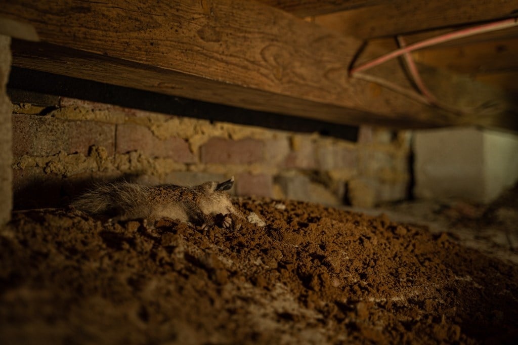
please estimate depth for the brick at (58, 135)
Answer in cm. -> 105.8
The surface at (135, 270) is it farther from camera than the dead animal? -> no
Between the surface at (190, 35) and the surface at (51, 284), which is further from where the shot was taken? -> surface at (190, 35)
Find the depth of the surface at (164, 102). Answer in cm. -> 121.1
